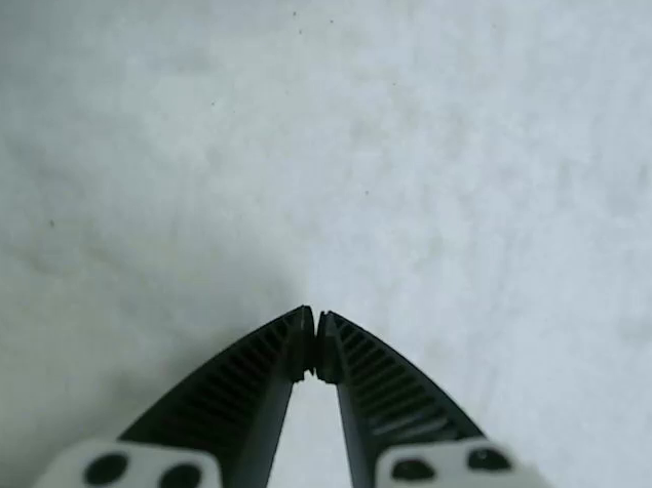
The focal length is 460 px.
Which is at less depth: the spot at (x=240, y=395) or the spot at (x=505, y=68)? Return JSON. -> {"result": "spot at (x=240, y=395)"}
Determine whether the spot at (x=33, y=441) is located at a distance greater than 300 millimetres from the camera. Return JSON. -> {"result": false}
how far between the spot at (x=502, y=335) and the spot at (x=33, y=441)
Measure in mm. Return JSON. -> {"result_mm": 149}
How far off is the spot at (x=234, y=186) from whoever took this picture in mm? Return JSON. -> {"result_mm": 146}
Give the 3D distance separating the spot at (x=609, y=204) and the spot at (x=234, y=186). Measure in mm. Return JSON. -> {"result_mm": 145}
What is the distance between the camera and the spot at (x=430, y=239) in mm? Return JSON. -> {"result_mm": 161}
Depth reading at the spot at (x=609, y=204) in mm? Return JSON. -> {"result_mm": 181}
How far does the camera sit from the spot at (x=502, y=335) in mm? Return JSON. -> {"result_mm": 165}
